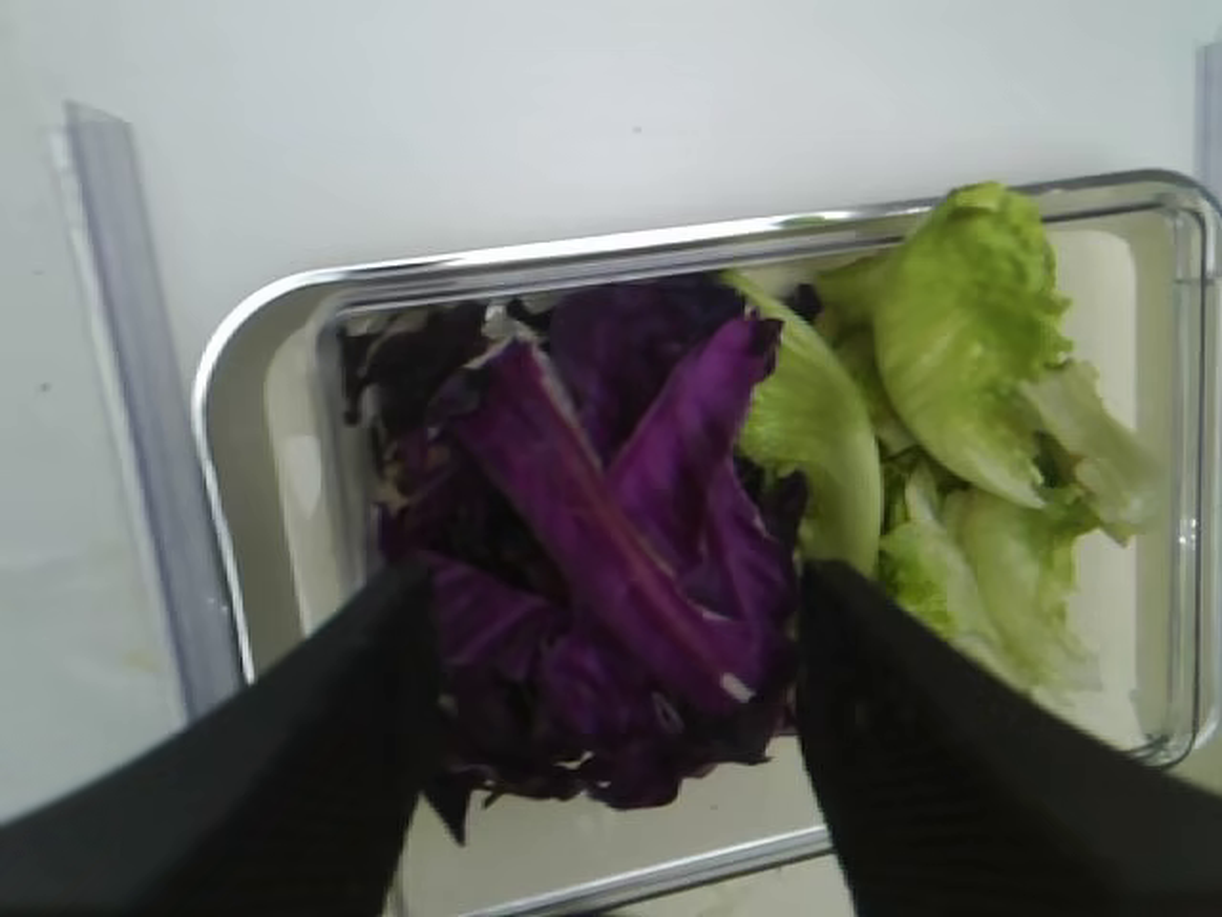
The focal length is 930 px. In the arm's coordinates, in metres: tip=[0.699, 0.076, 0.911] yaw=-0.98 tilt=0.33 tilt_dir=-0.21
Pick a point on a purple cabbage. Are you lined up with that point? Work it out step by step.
Purple cabbage: pixel (611, 478)
Where the gripper would land: (528, 499)
Gap right in the picture ≈ 0.018 m
Gap up in the picture ≈ 0.002 m
Picture right, in the arm's axes = (cos(yaw), sin(yaw)) = (cos(-0.98), sin(-0.98)) = (0.557, -0.830)
Picture up, in the arm's axes = (-sin(yaw), cos(yaw)) = (0.830, 0.557)
Move = gap right × picture right + gap up × picture up = 0.018 × (0.557, -0.830) + 0.002 × (0.830, 0.557) = (0.012, -0.014) m
Target = tip + move = (0.699, 0.076) + (0.012, -0.014) = (0.711, 0.062) m
Length of the move = √(0.012² + (-0.014)²) = 0.018 m
Lined up (within 0.02 m)? 0.018 < 0.02, so yes
